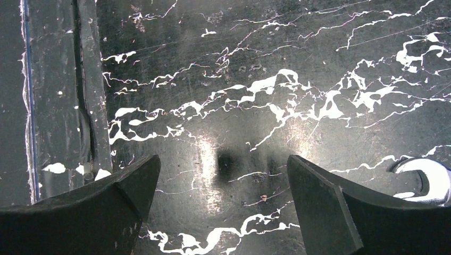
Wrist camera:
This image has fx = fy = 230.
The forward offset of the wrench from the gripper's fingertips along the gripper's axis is 0.7 in.
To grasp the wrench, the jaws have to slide right.
